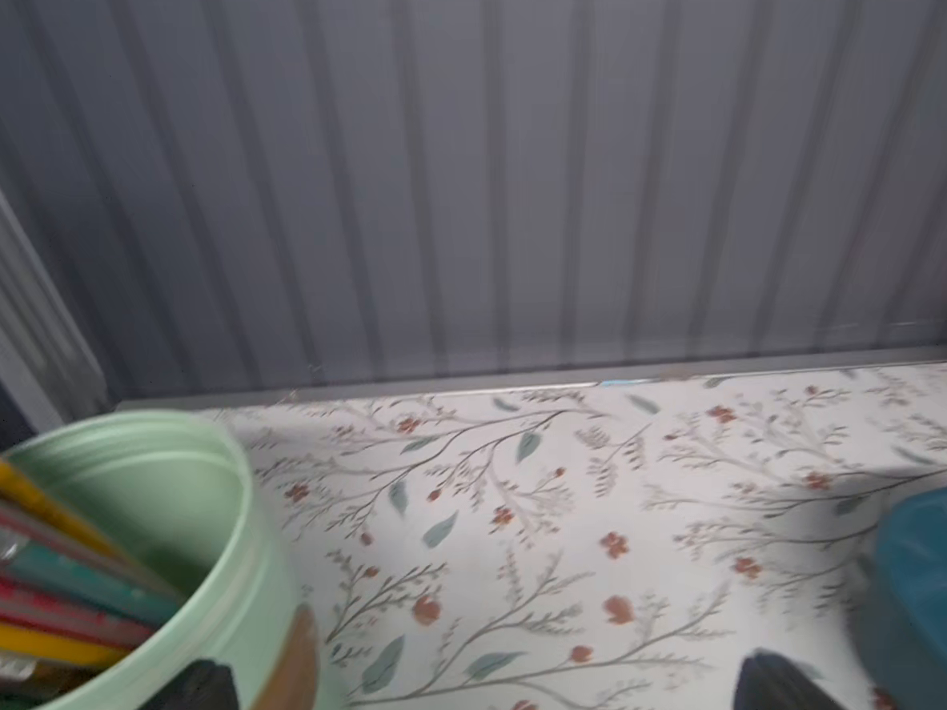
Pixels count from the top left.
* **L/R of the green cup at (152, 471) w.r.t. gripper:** Left
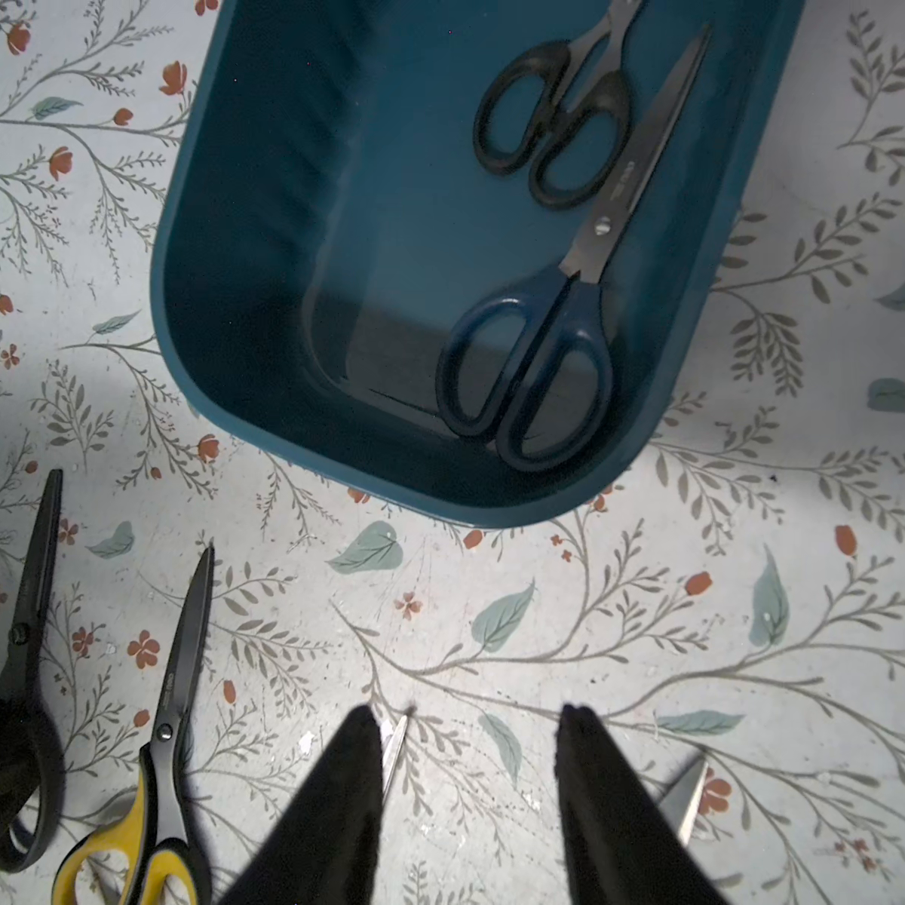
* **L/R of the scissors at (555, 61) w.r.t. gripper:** Right
